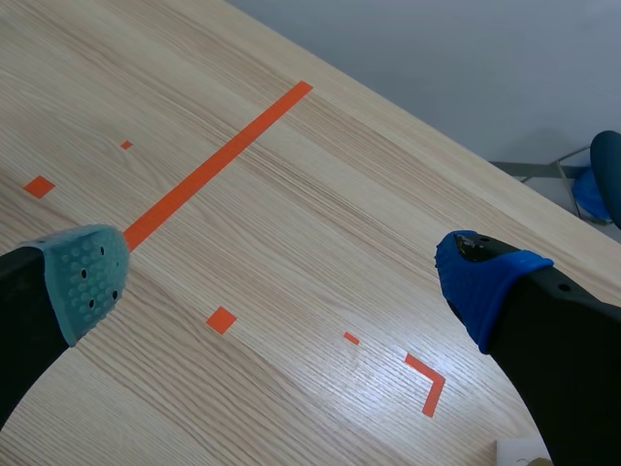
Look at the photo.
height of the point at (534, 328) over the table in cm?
It's 27.4 centimeters up.
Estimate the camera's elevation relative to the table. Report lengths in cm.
The camera is at 33.9 centimeters.
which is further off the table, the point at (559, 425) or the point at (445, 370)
The point at (559, 425) is higher.
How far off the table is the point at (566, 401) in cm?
Its height is 27.5 centimeters.
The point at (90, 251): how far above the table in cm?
Its height is 24.7 centimeters.
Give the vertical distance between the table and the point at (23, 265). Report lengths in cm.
Its height is 25.9 centimeters.
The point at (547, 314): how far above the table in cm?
It's 27.9 centimeters up.
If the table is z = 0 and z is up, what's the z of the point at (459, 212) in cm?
It's 0.0 centimeters up.
